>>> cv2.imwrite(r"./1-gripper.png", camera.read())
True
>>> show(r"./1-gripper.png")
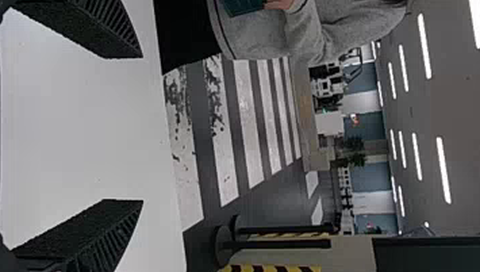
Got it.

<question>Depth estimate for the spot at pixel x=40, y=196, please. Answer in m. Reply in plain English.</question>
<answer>0.40 m from the camera.</answer>
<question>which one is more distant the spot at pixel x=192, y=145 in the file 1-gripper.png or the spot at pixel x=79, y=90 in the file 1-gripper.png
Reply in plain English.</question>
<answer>I think the spot at pixel x=192, y=145 in the file 1-gripper.png.</answer>
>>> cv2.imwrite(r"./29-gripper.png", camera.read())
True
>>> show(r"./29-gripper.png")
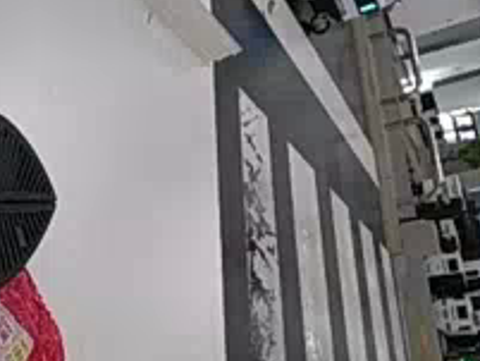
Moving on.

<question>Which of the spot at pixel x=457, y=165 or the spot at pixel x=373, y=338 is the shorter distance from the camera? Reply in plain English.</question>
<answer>The spot at pixel x=373, y=338, I think.</answer>
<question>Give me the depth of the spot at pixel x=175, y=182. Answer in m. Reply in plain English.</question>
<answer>I'd estimate 0.51 m.</answer>
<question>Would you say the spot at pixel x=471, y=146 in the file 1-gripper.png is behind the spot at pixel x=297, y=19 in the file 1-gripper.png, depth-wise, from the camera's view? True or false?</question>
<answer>True.</answer>
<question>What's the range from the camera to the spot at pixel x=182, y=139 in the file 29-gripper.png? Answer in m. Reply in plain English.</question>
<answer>0.54 m from the camera.</answer>
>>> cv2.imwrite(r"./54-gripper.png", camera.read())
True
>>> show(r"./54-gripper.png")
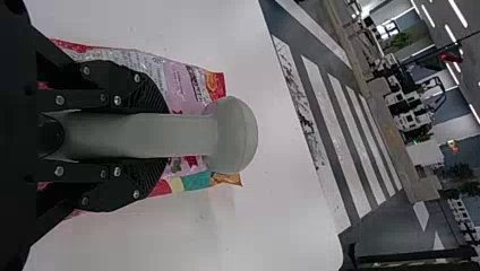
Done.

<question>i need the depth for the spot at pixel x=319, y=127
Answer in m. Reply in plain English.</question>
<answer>2.89 m, roughly.</answer>
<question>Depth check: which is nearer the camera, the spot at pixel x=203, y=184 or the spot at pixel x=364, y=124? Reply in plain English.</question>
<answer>The closer one is the spot at pixel x=203, y=184.</answer>
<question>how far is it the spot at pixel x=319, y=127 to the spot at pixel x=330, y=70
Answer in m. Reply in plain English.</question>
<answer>The distance is about 1.91 m.</answer>
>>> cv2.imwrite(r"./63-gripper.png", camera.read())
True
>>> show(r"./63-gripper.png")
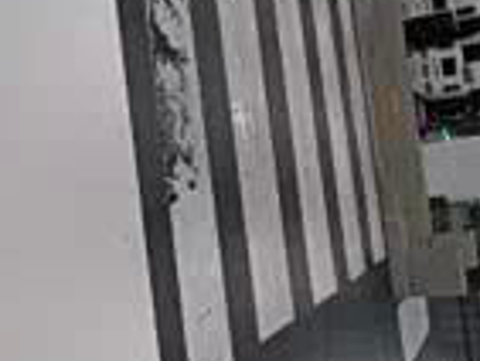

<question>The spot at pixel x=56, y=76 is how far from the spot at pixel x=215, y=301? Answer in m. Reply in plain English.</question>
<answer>Best guess: 2.34 m.</answer>
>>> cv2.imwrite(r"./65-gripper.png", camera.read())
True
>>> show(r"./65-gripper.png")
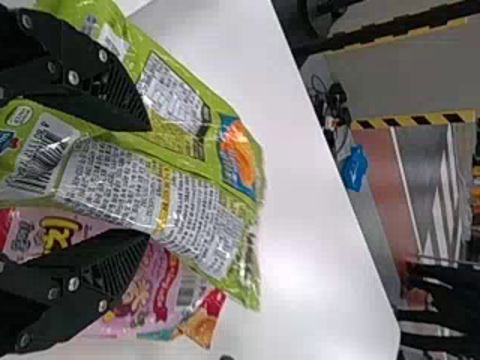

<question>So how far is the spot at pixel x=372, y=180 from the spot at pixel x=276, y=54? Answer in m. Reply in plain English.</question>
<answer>About 2.61 m, straight-line.</answer>
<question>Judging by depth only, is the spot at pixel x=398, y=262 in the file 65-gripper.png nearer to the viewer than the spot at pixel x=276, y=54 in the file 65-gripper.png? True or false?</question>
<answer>False.</answer>
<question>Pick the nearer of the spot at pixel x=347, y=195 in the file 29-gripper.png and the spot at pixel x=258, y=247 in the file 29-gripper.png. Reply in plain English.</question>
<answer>I'd say the spot at pixel x=258, y=247 in the file 29-gripper.png.</answer>
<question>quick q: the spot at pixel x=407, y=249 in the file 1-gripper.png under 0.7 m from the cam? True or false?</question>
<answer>False.</answer>
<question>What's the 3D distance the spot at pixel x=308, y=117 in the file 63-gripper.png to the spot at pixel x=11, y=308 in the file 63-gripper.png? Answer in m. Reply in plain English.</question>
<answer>It's about 4.12 m.</answer>
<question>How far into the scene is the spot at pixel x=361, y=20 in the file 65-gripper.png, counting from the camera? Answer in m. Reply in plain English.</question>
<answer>Roughly 1.99 m from the viewpoint.</answer>
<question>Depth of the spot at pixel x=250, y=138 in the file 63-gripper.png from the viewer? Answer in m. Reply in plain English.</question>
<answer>The camera is 3.37 m from the spot at pixel x=250, y=138 in the file 63-gripper.png.</answer>
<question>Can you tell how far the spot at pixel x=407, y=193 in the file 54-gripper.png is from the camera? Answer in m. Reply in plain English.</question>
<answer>Approximately 5.47 m.</answer>
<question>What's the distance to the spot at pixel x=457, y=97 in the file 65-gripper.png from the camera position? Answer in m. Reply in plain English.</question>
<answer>It's 1.87 m away.</answer>
